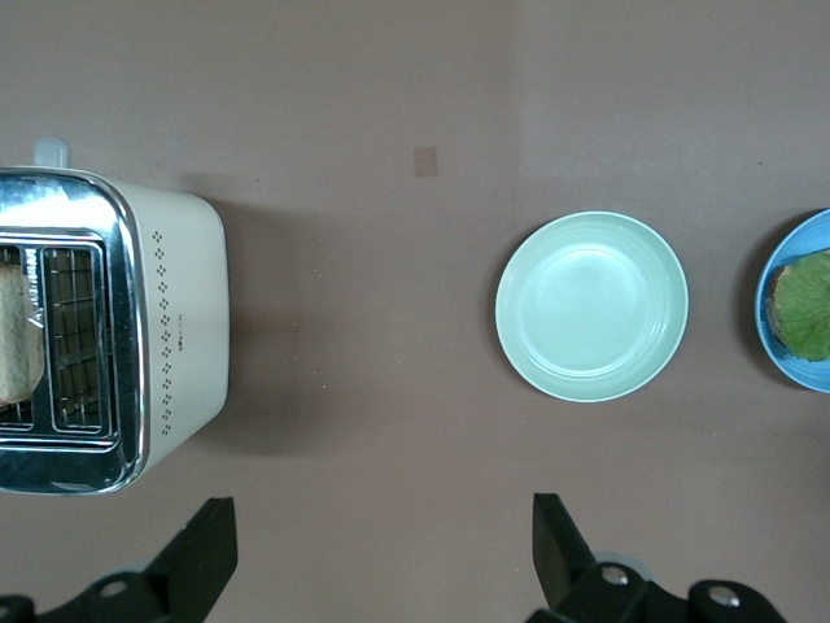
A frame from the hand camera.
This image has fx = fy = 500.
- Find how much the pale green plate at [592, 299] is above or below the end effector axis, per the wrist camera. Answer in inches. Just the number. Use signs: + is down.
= -1.9
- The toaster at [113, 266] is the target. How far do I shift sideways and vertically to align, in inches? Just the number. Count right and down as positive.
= [-8.3, -3.2]
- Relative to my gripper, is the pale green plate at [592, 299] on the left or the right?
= right
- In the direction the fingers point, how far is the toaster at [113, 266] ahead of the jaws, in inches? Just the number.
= 8.0
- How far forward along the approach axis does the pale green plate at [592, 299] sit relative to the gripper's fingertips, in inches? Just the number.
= 14.8
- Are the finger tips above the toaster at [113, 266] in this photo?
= no
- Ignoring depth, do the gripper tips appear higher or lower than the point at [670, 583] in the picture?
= higher
